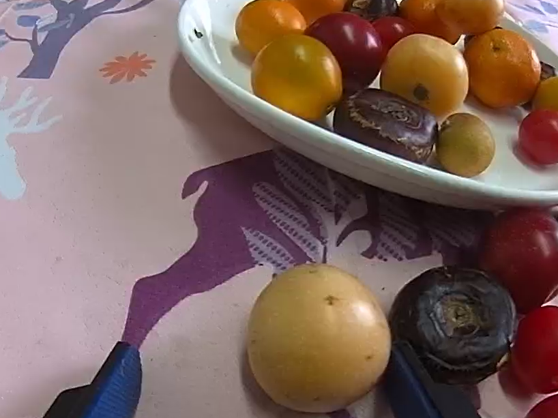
[request] Assuming the red plum stays put, should the dark fruit at (454, 323) be carried down or up in the picture to reach it?
[reply] up
[request] To reach the red plum, does the yellow round fruit at (318, 338) need to go left or right, judging by the image?
[reply] right
[request] From the camera's view, does the yellow round fruit at (318, 338) sit to the right or to the left of the dark fruit at (454, 323)?
[reply] left
[request] On the screen, to get to the red plum, which vertical direction does the yellow round fruit at (318, 338) need to take?
[reply] up
[request] Is the yellow round fruit at (318, 338) skinnier than 6.2 cm?
[reply] yes
